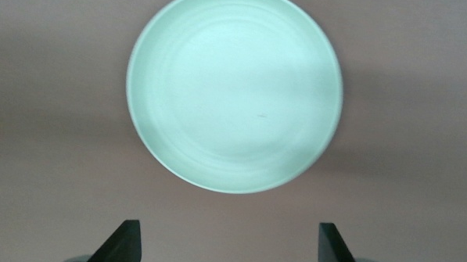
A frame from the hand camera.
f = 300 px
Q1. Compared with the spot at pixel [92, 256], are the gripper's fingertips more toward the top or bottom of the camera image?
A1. top

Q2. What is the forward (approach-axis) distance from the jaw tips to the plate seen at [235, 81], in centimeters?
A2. 18.2 centimeters

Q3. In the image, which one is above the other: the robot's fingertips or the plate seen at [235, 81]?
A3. the plate seen at [235, 81]

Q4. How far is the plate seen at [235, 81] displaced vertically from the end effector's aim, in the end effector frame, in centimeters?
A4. 7.9 centimeters up

